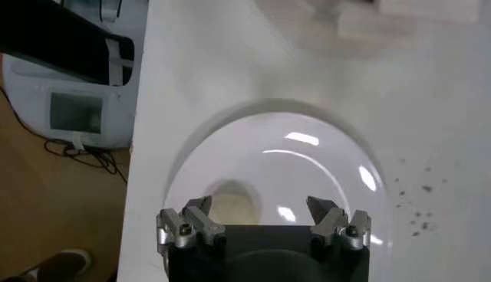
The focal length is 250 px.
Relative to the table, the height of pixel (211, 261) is 0.246 meters.
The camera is 0.360 meters above the table.
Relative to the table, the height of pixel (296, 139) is 0.019 meters.
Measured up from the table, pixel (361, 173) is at 0.019 meters.
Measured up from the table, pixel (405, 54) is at 0.000 meters.
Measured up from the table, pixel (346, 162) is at 0.017 meters.
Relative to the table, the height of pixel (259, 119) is 0.028 meters.
